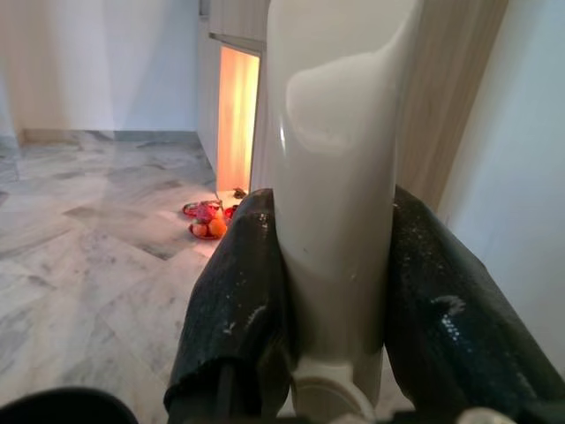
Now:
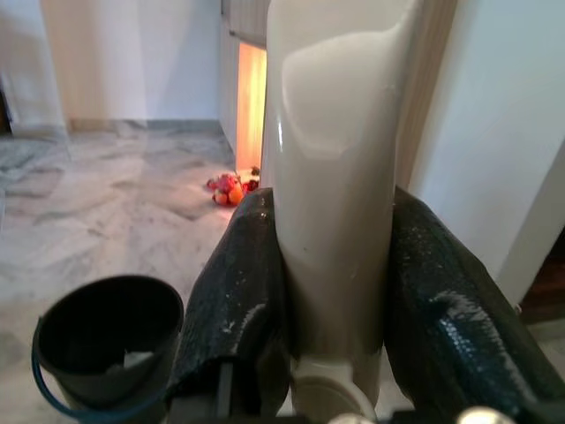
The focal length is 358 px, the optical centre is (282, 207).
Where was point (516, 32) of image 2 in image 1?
out of view
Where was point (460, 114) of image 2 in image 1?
[514, 144]
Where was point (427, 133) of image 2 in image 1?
[463, 165]
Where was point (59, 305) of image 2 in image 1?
out of view
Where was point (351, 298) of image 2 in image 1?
on the gripper
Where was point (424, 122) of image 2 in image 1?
[461, 151]
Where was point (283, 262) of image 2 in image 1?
on the gripper
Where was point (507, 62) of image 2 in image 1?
out of view
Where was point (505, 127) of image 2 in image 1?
out of view
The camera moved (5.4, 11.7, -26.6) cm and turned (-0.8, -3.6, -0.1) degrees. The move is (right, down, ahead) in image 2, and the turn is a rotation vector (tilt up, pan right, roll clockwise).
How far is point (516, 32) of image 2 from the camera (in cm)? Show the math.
Match in image 1: out of view, so can't triangulate
Depth ≈ 85.3 cm
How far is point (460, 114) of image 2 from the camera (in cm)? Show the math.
Match in image 1: (514, 144)
Lens distortion: small
Corrected for the turn = (514, 144) rotated by (0.8, 3.6, 0.1) degrees = (548, 136)
Shift in x = 548 − 460 = 88 px
Pixels from centre = 548 − 282 = 266 px
Depth = (focal length × move right − pixels from centre × move ahead) ÷ shift = (358 × 5.4 − 266 × (-26.6)) ÷ 88 = (1933.2 − (-7075.6)) ÷ 88 = 9008.8 ÷ 88 = 102.4 cm
